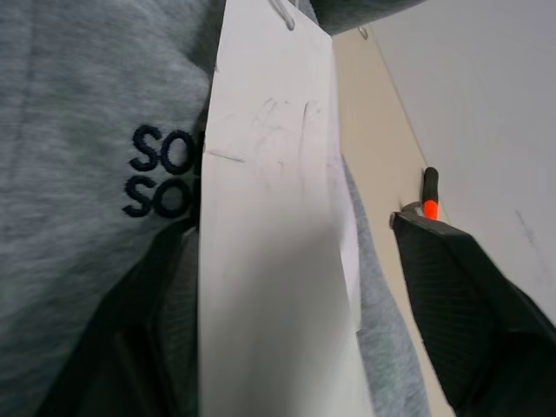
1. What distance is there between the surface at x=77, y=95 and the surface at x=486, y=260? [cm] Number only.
9.5
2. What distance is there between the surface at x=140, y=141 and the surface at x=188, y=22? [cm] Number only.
4.0
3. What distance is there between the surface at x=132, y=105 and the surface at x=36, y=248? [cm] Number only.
4.0
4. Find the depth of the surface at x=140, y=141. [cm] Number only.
8.6
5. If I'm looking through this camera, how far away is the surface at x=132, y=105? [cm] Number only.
8.5
